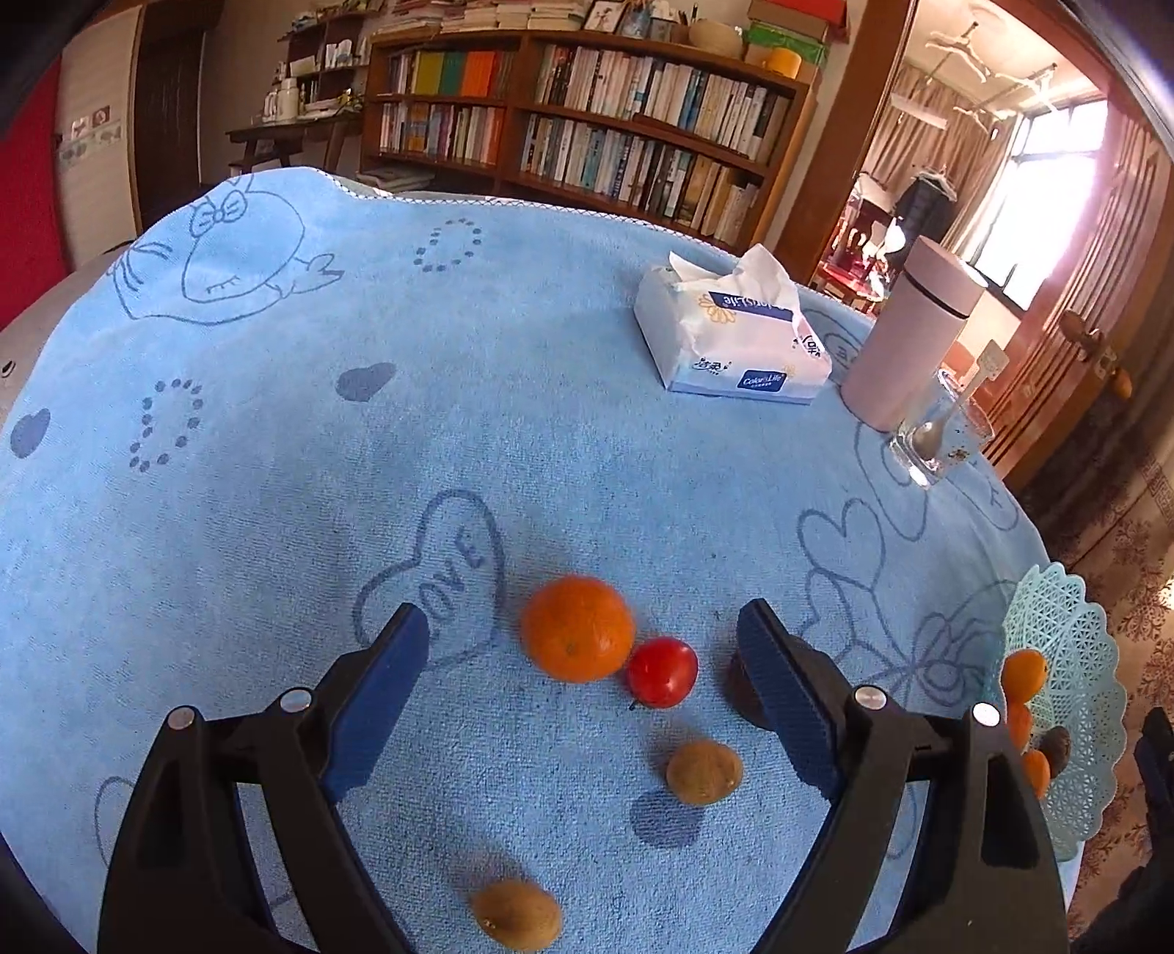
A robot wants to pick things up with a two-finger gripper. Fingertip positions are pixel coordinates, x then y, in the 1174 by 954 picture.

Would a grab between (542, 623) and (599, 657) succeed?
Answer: No

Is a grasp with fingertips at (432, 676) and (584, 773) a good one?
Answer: No

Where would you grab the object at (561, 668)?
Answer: [[503, 592], [640, 685]]

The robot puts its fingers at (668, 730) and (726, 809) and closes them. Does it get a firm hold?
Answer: Yes

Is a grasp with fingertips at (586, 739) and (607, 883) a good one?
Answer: No

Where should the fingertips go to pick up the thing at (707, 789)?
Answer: [[696, 831], [698, 715]]

